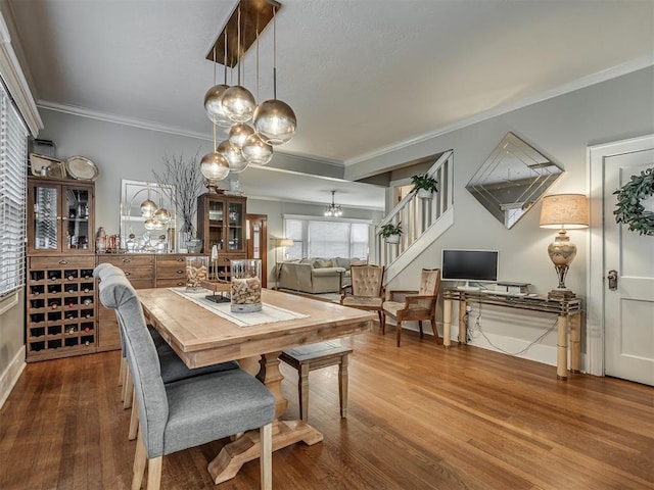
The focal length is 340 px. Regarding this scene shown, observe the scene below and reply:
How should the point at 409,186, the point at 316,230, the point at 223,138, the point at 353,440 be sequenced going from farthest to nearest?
the point at 316,230, the point at 409,186, the point at 223,138, the point at 353,440

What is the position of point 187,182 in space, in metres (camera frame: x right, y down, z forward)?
(-1.84, -0.83, 4.51)

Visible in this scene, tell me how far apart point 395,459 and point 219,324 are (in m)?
1.21

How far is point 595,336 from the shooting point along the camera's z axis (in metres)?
3.14

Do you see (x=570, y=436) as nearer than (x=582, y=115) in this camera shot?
Yes

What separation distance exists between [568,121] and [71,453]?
467cm

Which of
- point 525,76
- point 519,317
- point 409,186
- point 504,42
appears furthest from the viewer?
point 409,186

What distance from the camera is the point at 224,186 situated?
16.8 ft

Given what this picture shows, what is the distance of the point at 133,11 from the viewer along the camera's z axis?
2.27 meters

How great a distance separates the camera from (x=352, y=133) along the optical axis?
459 cm

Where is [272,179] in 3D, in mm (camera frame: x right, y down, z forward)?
(-1097, -1323, 6844)

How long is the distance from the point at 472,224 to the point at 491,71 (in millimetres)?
1747

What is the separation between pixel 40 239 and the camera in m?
3.44

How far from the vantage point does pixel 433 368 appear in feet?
10.7

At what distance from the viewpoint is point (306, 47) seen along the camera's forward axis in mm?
2660

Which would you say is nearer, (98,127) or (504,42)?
(504,42)

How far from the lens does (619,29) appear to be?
2439 mm

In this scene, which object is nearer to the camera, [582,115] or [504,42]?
[504,42]

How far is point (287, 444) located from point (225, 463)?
352 mm

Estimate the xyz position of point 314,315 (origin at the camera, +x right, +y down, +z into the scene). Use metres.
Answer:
(-0.07, 0.37, 1.78)

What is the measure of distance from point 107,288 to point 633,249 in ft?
12.7

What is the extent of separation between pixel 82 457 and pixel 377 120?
403 centimetres

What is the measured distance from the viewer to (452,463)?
71.5 inches
